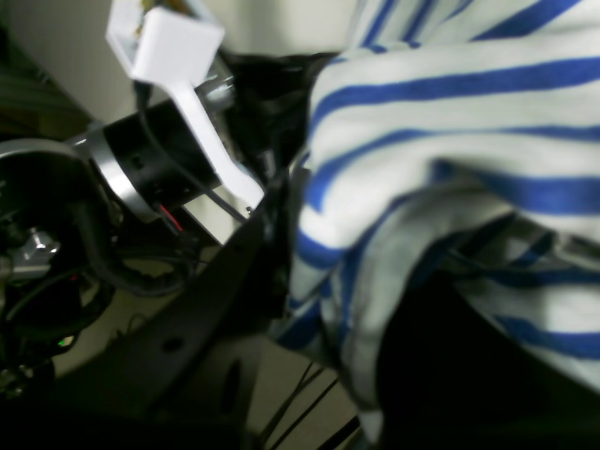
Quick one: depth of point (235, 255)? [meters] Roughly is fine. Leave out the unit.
0.08
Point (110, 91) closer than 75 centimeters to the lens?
yes
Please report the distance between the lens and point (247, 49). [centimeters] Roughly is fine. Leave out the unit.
28
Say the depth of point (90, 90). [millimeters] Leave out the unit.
444
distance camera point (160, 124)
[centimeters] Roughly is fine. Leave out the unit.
22
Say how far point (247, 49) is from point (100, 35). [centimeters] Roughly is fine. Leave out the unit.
24
